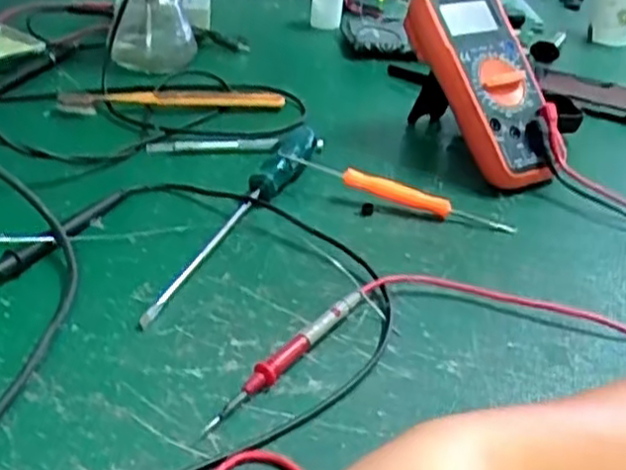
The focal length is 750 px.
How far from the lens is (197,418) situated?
35.8 centimetres

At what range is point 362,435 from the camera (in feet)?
1.173

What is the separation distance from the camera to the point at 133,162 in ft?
1.794

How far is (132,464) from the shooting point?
1.089 ft

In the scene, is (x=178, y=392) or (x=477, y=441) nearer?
(x=477, y=441)

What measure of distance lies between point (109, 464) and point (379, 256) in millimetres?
222

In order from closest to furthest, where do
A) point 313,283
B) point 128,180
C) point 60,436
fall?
1. point 60,436
2. point 313,283
3. point 128,180

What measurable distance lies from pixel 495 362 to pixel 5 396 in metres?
0.252

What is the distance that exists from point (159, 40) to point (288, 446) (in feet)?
1.601

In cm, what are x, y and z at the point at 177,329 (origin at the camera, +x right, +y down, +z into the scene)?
(-7.3, 5.1, 40.8)

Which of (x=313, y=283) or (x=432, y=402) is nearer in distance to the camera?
(x=432, y=402)

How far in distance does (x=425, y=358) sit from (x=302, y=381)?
72 mm

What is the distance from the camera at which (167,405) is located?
14.33 inches

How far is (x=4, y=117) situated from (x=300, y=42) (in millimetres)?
341

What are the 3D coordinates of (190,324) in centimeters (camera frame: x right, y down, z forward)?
(-6.7, 4.9, 41.3)

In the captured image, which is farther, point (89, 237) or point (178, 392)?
point (89, 237)

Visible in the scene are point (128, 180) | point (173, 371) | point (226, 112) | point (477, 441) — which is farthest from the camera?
point (226, 112)

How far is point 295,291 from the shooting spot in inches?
17.52

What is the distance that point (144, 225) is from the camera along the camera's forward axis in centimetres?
48.7

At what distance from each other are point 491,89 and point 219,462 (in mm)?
357

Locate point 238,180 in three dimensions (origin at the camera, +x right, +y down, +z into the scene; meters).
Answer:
(-0.053, -0.039, 0.542)

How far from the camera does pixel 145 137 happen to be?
1.925 feet

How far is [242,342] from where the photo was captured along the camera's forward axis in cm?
40.6
